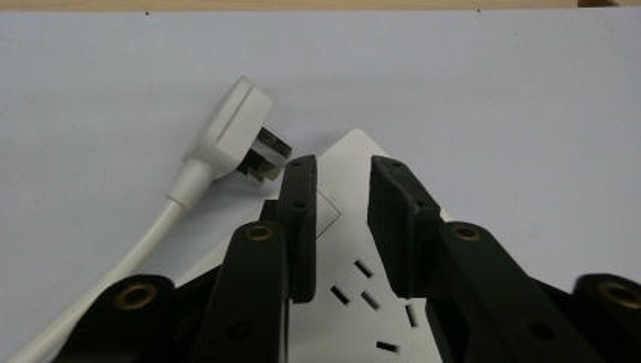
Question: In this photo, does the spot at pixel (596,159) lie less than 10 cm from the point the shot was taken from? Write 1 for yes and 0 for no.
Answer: 0

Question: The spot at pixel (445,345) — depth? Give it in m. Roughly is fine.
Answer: Around 0.07 m.

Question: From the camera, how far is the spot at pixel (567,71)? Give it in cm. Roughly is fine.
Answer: Roughly 21 cm.

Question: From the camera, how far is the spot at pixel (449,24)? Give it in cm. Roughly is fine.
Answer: It's roughly 20 cm from the lens.

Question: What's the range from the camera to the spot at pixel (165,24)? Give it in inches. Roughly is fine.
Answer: Depth: 7 in.

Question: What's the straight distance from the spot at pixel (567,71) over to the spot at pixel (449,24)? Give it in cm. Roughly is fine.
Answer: Around 8 cm, point to point.

